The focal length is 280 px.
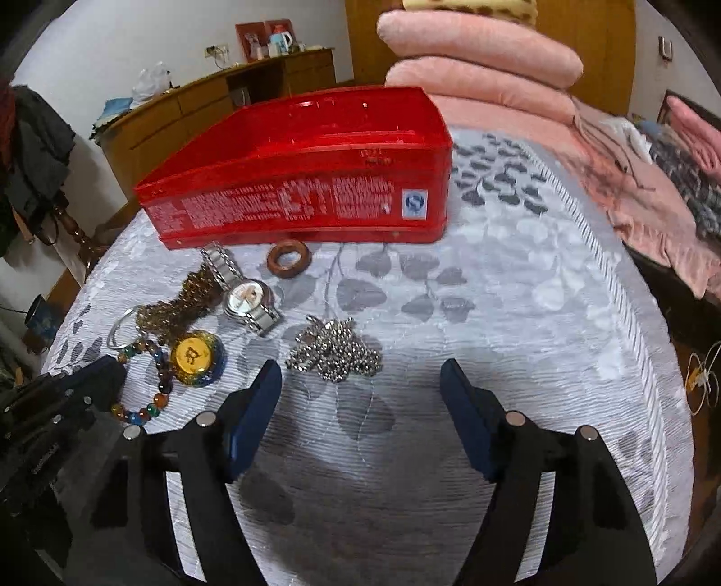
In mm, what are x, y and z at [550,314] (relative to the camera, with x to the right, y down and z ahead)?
(109, 11, 132)

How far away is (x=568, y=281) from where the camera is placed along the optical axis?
14.5 centimetres

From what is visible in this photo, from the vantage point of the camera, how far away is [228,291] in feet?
0.520

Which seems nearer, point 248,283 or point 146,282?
point 248,283

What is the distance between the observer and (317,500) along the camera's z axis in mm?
90

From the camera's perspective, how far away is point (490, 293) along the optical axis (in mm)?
146

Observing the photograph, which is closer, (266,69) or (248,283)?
(248,283)

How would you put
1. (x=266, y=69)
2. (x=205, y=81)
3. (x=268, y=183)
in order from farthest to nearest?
1. (x=266, y=69)
2. (x=205, y=81)
3. (x=268, y=183)

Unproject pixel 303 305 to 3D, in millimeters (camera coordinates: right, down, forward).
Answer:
(-32, 6, 154)

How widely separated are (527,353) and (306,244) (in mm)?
153

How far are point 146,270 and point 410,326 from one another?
228 millimetres

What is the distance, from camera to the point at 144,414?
0.359 feet

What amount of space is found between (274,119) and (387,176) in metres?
0.272

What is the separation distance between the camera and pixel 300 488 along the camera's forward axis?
9.3 cm

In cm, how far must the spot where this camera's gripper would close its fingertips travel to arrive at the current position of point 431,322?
4.3

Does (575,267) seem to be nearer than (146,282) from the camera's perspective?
Yes

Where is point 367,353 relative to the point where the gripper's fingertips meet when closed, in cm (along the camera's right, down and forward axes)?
(0.2, -0.9, 0.1)

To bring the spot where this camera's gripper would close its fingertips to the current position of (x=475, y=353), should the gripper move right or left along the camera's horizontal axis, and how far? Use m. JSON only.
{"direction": "right", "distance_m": 0.055}

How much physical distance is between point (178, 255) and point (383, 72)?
12.926 ft

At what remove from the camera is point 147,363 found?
5.29 inches

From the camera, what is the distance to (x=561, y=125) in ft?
1.782

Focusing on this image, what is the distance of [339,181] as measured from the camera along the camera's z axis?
0.485 feet

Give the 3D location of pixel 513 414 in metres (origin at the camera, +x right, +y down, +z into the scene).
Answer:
(0.048, 0.038, 0.073)

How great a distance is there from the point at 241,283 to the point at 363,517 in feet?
0.475

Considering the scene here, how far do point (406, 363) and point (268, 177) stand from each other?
0.423ft

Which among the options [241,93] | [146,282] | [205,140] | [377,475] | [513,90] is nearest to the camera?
[377,475]

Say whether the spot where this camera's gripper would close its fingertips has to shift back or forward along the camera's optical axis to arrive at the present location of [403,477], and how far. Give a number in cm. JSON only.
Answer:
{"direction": "back", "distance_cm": 3.5}
